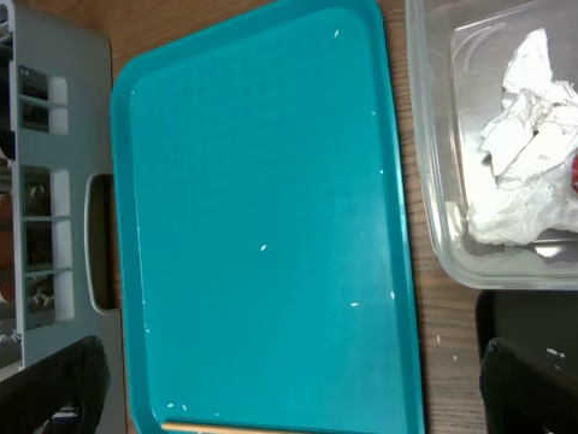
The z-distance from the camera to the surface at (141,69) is 43 centimeters.
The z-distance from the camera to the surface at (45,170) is 39 centimeters.
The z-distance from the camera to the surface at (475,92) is 27 centimeters.
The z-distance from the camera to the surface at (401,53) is 30 centimeters.
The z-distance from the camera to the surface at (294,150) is 34 centimeters.
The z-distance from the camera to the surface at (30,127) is 38 centimeters.
